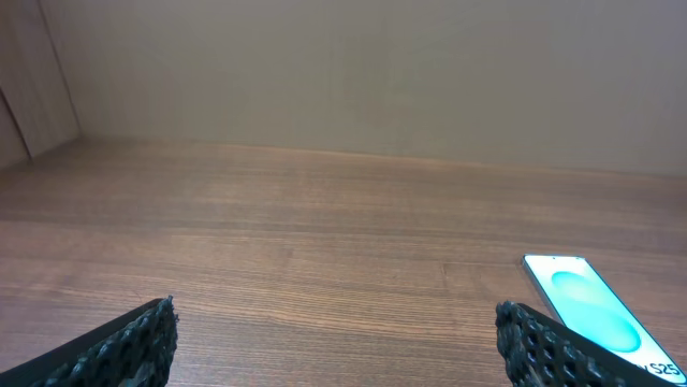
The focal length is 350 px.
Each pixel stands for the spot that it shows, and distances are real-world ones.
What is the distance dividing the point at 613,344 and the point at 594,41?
1.467ft

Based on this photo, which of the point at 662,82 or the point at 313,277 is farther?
the point at 662,82

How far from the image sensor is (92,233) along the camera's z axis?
1.312 ft

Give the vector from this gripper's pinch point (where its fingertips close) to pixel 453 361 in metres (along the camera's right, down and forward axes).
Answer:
(0.088, 0.100, 0.181)

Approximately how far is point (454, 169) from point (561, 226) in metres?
0.190

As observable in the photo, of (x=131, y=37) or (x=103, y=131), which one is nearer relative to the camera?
(x=131, y=37)

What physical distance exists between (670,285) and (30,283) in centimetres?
64.5

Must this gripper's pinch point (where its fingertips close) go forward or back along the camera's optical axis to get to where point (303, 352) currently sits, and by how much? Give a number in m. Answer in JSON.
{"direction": "forward", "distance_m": 0.183}

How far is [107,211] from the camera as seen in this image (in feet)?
1.450

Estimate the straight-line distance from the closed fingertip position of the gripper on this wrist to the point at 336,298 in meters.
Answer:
0.243

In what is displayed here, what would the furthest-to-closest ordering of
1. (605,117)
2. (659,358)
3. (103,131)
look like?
(103,131) > (605,117) > (659,358)

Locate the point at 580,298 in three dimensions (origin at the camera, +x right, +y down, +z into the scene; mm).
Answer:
(227, 100, 331)

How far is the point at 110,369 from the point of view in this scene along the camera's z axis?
7.1 centimetres

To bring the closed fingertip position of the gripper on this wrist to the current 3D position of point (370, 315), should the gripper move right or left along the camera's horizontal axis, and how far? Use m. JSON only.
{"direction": "right", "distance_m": 0.025}

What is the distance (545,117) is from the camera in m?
0.576

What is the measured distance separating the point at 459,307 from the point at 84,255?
1.276ft

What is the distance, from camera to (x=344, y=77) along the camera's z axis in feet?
1.883

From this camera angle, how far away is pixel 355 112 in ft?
1.968

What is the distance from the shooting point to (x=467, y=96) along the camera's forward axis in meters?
0.570

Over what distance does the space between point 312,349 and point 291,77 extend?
0.444m

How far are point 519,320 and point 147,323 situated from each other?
0.303ft

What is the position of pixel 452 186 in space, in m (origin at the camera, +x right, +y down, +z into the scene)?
(0.167, -0.012, 0.538)

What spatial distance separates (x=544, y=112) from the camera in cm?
57.2

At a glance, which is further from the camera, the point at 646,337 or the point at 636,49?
the point at 636,49

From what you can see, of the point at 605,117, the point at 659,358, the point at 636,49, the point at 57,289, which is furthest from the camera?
the point at 605,117

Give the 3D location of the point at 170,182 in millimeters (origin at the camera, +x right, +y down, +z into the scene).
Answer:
(-258, -18, 514)

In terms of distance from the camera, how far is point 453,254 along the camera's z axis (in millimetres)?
394
